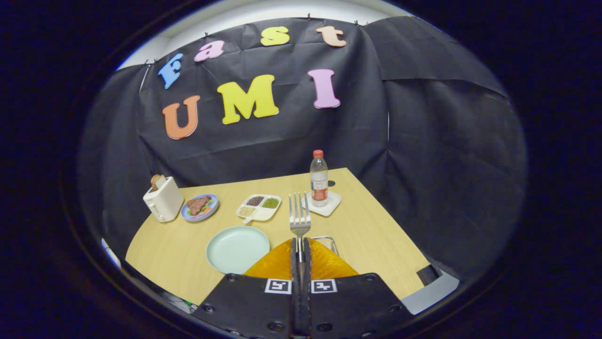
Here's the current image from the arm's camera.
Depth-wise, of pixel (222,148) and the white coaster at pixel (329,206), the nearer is the white coaster at pixel (329,206).
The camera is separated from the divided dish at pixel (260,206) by 557 mm.
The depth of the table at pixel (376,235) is 375 mm.
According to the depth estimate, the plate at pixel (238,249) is 361 mm from the camera.
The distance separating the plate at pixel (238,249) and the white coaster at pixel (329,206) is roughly 355 mm.
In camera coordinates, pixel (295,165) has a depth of 961 mm.
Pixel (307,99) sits 803 mm from the camera.
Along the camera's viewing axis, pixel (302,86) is 767 mm out.
